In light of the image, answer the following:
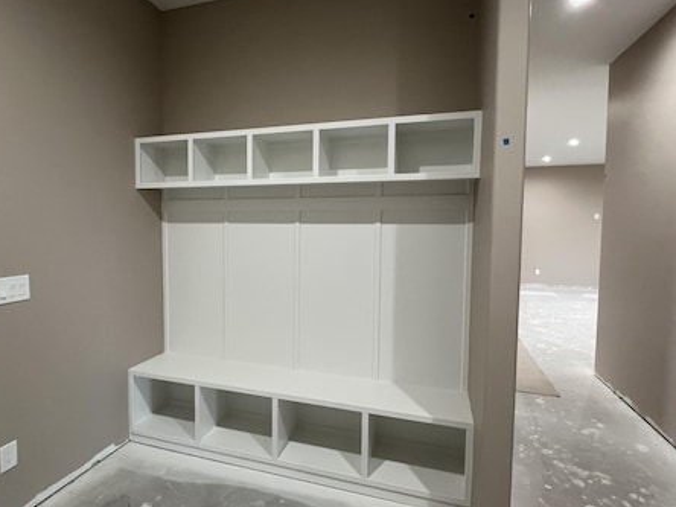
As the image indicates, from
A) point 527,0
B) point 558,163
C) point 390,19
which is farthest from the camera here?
point 558,163

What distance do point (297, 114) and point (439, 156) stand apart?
35.1 inches

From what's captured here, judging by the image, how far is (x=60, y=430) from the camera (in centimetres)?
199

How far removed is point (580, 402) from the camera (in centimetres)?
349

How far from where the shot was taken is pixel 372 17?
7.82 ft

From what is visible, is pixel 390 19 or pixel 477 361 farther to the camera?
pixel 390 19

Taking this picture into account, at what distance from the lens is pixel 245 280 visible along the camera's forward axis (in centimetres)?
264

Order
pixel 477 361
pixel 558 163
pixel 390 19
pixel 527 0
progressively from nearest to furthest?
pixel 527 0, pixel 477 361, pixel 390 19, pixel 558 163

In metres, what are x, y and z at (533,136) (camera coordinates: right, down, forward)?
(3.00, -1.83, 6.65)

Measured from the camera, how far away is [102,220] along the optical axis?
7.35ft

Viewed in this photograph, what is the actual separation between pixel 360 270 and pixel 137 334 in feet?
4.97

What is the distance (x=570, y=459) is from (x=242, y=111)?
9.82 feet

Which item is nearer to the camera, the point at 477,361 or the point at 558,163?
the point at 477,361

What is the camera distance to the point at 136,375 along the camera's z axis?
2454 mm

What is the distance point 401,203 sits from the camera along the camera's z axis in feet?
7.85

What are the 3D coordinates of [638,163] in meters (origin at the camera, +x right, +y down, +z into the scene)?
(2.32, -0.70, 3.41)

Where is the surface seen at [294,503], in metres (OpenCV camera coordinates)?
(-0.24, 1.28, 2.05)

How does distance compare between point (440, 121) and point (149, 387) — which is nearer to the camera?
point (440, 121)

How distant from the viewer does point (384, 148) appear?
95.0 inches

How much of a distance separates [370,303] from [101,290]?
160cm

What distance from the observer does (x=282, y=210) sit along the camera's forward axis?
2.55 m

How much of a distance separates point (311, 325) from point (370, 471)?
87cm

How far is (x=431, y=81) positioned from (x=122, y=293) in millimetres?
2234
